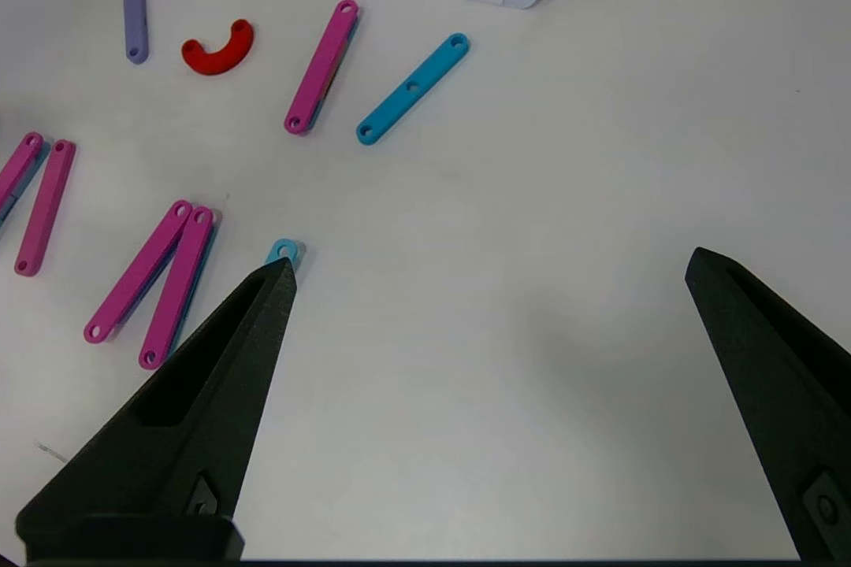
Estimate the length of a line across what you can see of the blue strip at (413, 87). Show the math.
Actual size ~ 11.8 cm
Opposite edges: (359, 141), (466, 37)
Apparent size = sqrt((466 - 359)**2 + (141 - 37)**2) = 149 px
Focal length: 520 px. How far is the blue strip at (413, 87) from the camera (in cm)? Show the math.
Distance from the camera = focal length * actual size / apparent size = 520 * 11.8 / 149 = 41.2 cm
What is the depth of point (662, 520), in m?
0.288
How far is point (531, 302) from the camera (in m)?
0.339
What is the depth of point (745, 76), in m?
0.355
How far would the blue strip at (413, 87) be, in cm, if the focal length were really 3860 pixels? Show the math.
Distance from the camera = focal length * actual size / apparent size = 3860 * 11.8 / 149 = 305.7 cm
